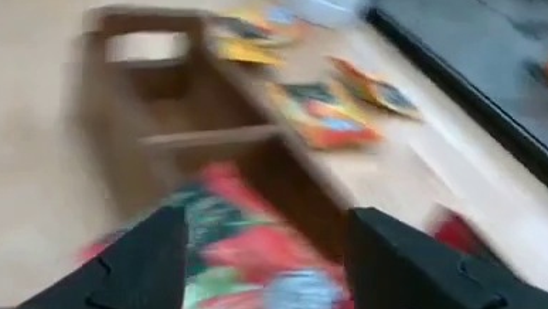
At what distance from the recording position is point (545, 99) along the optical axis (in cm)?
330.9

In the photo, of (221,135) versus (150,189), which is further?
(221,135)

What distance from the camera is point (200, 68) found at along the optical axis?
263mm

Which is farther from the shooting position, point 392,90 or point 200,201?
point 392,90

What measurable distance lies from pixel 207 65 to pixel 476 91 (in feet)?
0.987

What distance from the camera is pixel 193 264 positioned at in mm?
143

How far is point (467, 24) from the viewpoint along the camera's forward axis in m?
4.047

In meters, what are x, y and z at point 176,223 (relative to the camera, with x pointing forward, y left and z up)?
(0.090, 0.019, -0.014)

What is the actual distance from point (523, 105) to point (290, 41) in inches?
121.52

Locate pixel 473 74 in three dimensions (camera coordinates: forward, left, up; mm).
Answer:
(3210, -1323, 540)

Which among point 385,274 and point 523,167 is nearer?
point 385,274

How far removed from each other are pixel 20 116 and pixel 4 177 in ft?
0.150

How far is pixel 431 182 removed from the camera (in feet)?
1.099

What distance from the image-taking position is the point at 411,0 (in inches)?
158.21

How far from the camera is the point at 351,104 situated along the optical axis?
36.9 cm

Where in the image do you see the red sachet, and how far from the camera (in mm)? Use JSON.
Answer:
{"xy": [259, 271], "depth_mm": 143}

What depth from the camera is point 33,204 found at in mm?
191
